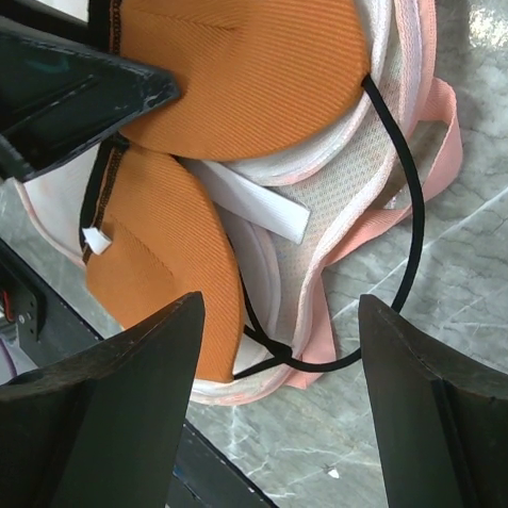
How far does the arm still need to advance before the fingertips are even with the thin black strap at pixel column 281, row 353? Measure in metres.
Still 0.027 m.

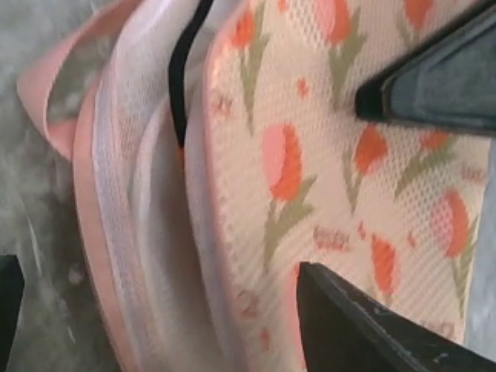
How far does the arm still need to advance before the fingertips are even with the thin black strap at pixel column 180, row 54? Measure in metres.
Still 0.071 m.

